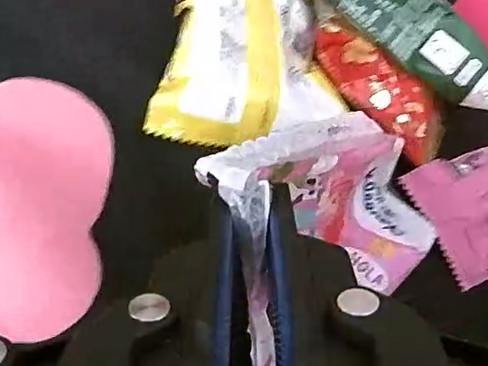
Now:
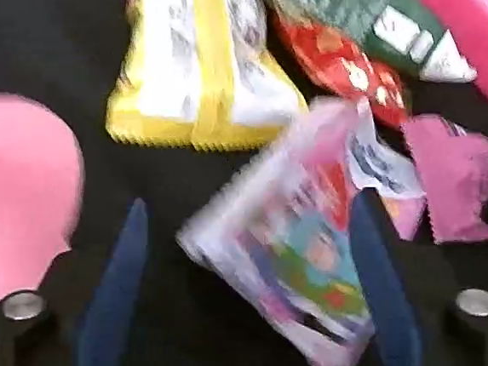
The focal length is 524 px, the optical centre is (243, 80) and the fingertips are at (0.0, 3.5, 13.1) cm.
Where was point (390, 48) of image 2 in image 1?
[435, 71]
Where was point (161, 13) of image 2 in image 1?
[211, 12]
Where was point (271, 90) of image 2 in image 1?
[315, 102]
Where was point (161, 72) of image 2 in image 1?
[206, 72]
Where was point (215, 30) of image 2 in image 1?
[265, 35]
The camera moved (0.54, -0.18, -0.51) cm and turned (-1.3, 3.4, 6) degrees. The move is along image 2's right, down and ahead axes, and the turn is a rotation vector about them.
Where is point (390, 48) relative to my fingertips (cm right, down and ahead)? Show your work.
In image 1: (435, 71)
Lens distortion: too large to triangulate
Estimated depth ≈ 23.5 cm
Right of the camera ≈ 6.8 cm
Down from the camera ≈ -1.5 cm
Offset = (right, down, depth) − fingertips = (6.8, -1.5, 23.5) − (0.0, 3.5, 13.1) = (6.8, -5.0, 10.4) cm
Between the fingers? no
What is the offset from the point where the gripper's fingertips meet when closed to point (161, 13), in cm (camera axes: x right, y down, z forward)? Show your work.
In image 1: (211, 12)
Lens distortion: too large to triangulate
Estimated depth ≈ 19.7 cm
Right of the camera = (x − centre x) × depth / focal length = (161 − 243) × 19.7 / 524 = -3.1 cm
Down from the camera = (y − centre y) × depth / focal length = (13 − 80) × 19.7 / 524 = -2.5 cm
Offset = (right, down, depth) − fingertips = (-3.1, -2.5, 19.7) − (0.0, 3.5, 13.1) = (-3.1, -6.0, 6.6) cm
Between the fingers? no
